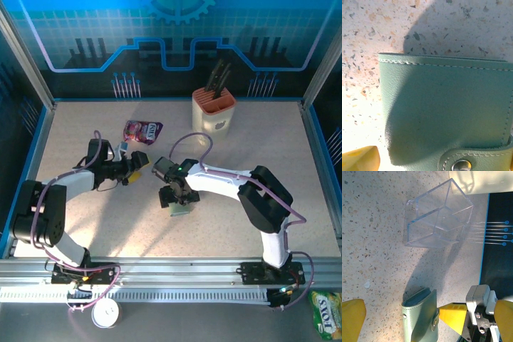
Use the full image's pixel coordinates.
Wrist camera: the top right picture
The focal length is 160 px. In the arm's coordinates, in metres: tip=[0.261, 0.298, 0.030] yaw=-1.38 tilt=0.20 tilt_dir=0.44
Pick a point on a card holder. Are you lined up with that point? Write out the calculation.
Card holder: pixel (448, 118)
Going straight down, the gripper lands at: (443, 153)
Offset right in the image ≈ 0.003 m
Offset up in the image ≈ 0.026 m
Image right, in the arm's axes = (cos(yaw), sin(yaw)) = (cos(-1.38), sin(-1.38)) = (0.190, -0.982)
Image up, in the arm's axes = (-sin(yaw), cos(yaw)) = (0.982, 0.190)
Move = offset right × image right + offset up × image up = 0.003 × (0.190, -0.982) + 0.026 × (0.982, 0.190) = (0.026, 0.002) m
Goal = tip + move = (0.261, 0.298) + (0.026, 0.002) = (0.287, 0.300) m
Distance to move = √(0.026² + 0.002²) = 0.026 m
Lined up (within 0.02 m)? 0.026 ≥ 0.02, so no
